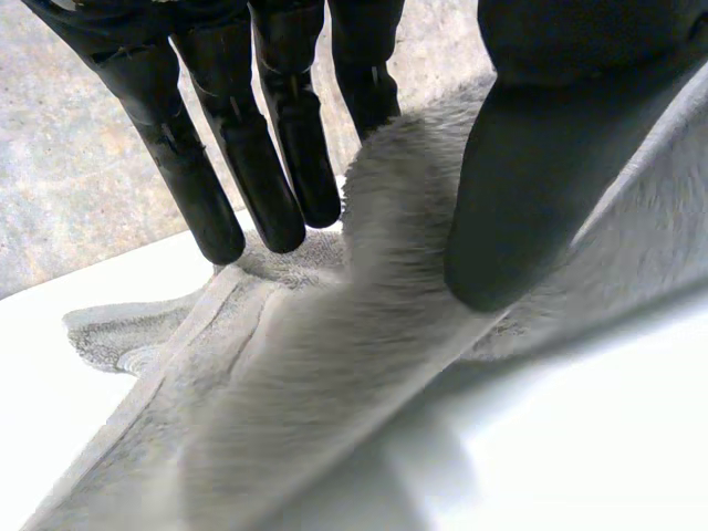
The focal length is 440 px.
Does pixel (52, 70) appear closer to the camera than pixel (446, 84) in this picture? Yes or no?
Yes
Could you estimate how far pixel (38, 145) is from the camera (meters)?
Roughly 0.566 m
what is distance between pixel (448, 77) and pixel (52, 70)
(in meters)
Roughly 0.573 m
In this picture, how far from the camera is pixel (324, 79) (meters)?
Roughly 0.659 m
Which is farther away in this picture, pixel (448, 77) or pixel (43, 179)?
Pixel (448, 77)
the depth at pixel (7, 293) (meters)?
Roughly 0.603 m
